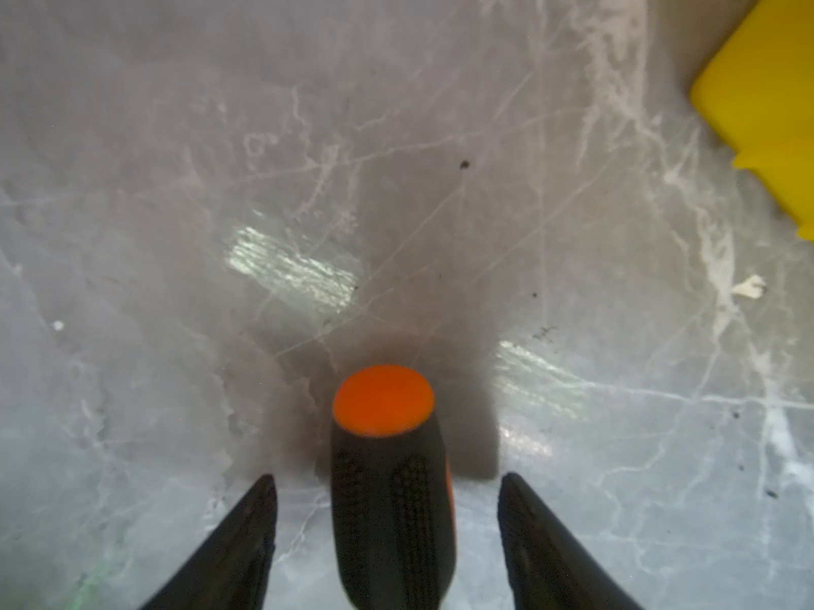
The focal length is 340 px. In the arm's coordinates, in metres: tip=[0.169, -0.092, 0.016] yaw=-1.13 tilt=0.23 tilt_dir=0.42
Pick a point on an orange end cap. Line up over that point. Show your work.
Orange end cap: at (383, 399)
Spot straight below the gripper: (390, 497)
Gap right in the picture ≈ -0.001 m
Gap up in the picture ≈ 0.035 m
Picture right, in the arm's axes = (cos(yaw), sin(yaw)) = (cos(-1.13), sin(-1.13)) = (0.427, -0.904)
Picture up, in the arm's axes = (-sin(yaw), cos(yaw)) = (0.904, 0.427)
Move = gap right × picture right + gap up × picture up = -0.001 × (0.427, -0.904) + 0.035 × (0.904, 0.427) = (0.031, 0.016) m
Target = tip + move = (0.169, -0.092) + (0.031, 0.016) = (0.200, -0.076) m
Length of the move = √(0.031² + 0.016²) = 0.035 m
Already lined up (within 0.02 m)? 0.035 ≥ 0.02, so no
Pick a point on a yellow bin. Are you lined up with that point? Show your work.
Yellow bin: at (790, 92)
Spot straight below the gripper: (390, 497)
Gap right in the picture ≈ 0.068 m
Gap up in the picture ≈ 0.091 m
Picture right, in the arm's axes = (cos(yaw), sin(yaw)) = (cos(-1.13), sin(-1.13)) = (0.427, -0.904)
Picture up, in the arm's axes = (-sin(yaw), cos(yaw)) = (0.904, 0.427)
Move = gap right × picture right + gap up × picture up = 0.068 × (0.427, -0.904) + 0.091 × (0.904, 0.427) = (0.111, -0.023) m
Target = tip + move = (0.169, -0.092) + (0.111, -0.023) = (0.280, -0.115) m
Length of the move = √(0.111² + (-0.023)²) = 0.113 m
Lined up (within 0.02 m)? 0.113 ≥ 0.02, so no
